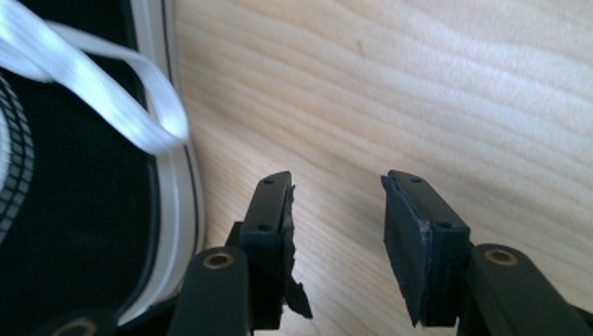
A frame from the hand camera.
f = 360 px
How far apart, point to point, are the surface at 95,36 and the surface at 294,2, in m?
0.072
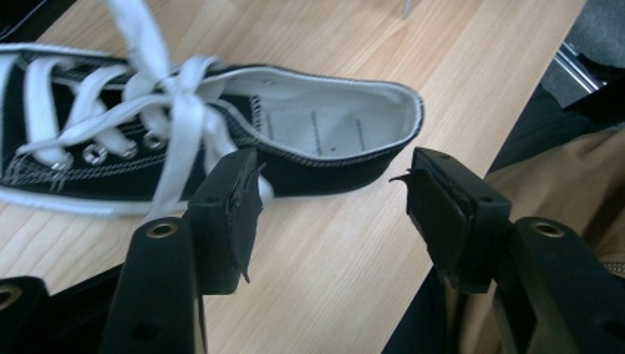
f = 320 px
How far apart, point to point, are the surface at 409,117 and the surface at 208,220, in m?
0.121
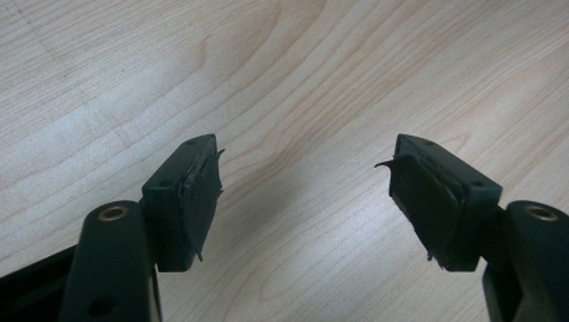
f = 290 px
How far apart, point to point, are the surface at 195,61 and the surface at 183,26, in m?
0.022
